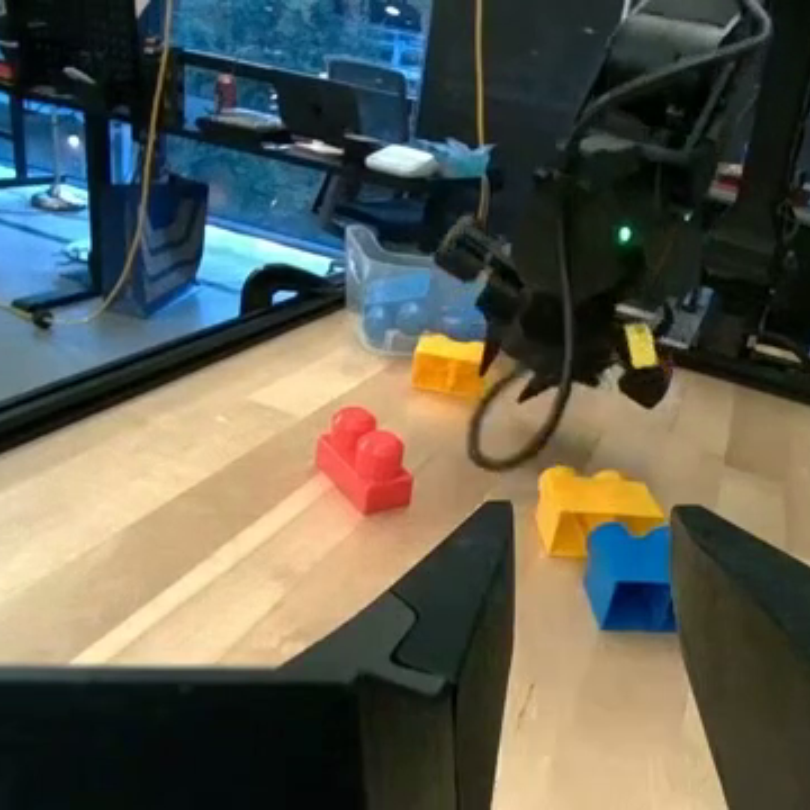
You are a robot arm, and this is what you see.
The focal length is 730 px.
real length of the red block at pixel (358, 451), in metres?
0.067 meters
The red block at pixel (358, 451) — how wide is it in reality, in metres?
0.045 meters
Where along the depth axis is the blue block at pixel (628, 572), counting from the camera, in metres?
0.359 meters
